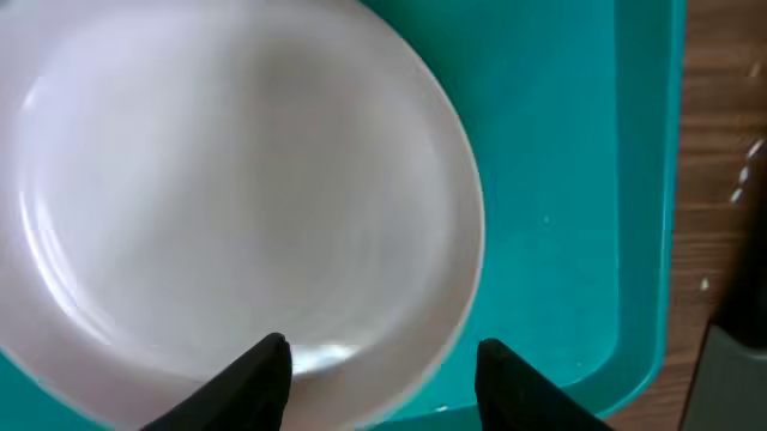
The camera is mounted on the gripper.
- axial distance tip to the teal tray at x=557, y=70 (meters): 0.079
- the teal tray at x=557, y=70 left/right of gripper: right
